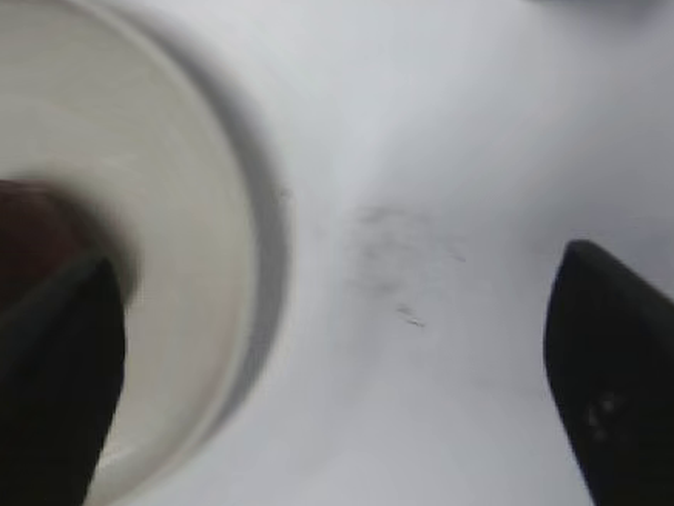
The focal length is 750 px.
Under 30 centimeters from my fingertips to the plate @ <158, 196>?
yes
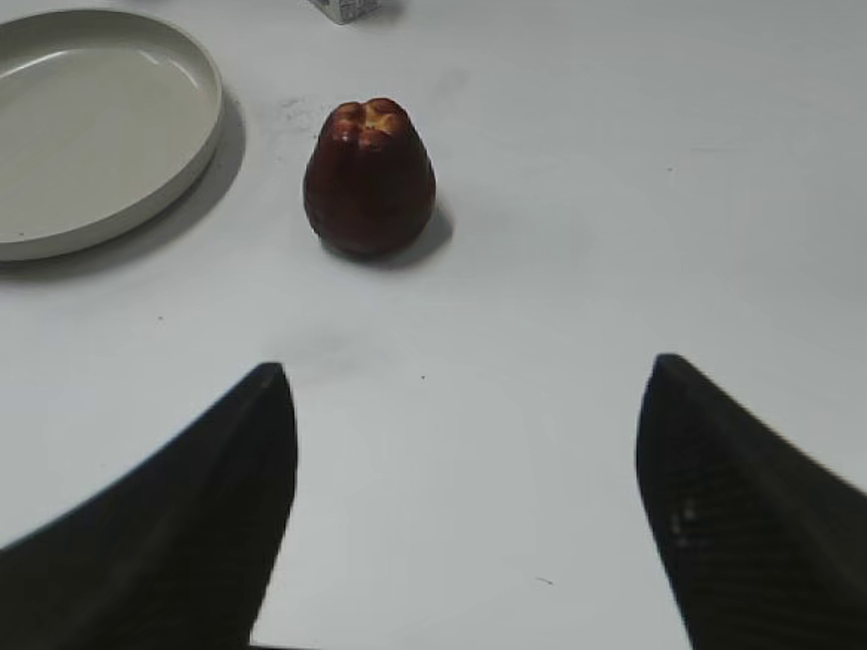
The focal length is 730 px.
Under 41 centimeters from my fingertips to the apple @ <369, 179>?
yes
